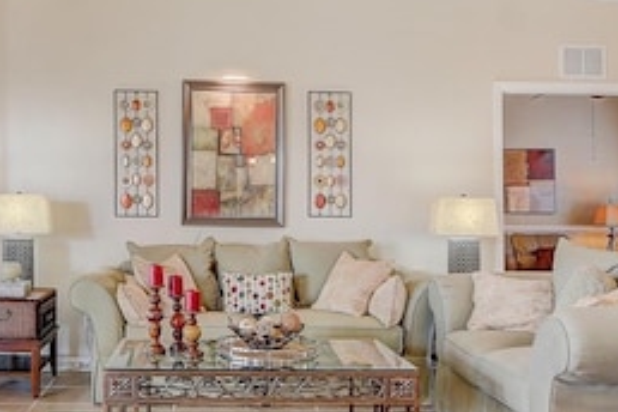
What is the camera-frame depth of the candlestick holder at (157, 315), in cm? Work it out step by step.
Opposite edges: (155, 282), (156, 356)
Real size across the line of sight ≈ 35.7 cm
Size in pixels = √((156 − 155)² + (356 − 282)²) = 74 px
Focal length ≈ 720 px
Depth = focal length × real size ÷ size in pixels = 720 × 35.7 ÷ 74 = 347.4 cm
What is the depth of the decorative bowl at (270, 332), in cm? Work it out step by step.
Opposite edges: (231, 333), (303, 326)
Real size across the line of sight ≈ 35.0 cm
Size in pixels = √((303 − 231)² + (333 − 326)²) = 72 px
Depth = focal length × real size ÷ size in pixels = 720 × 35.0 ÷ 72 = 350.0 cm
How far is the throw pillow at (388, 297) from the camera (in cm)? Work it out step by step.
Opposite edges: (389, 275), (389, 327)
Real size across the line of sight ≈ 33.0 cm
Size in pixels = 327 − 275 = 52 px
Depth = focal length × real size ÷ size in pixels = 720 × 33.0 ÷ 52 = 456.9 cm
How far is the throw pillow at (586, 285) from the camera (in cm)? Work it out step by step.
Opposite edges: (555, 305), (615, 278)
Real size across the line of sight ≈ 33.1 cm
Size in pixels = √((615 − 555)² + (305 − 278)²) = 66 px
Depth = focal length × real size ÷ size in pixels = 720 × 33.1 ÷ 66 = 361.1 cm
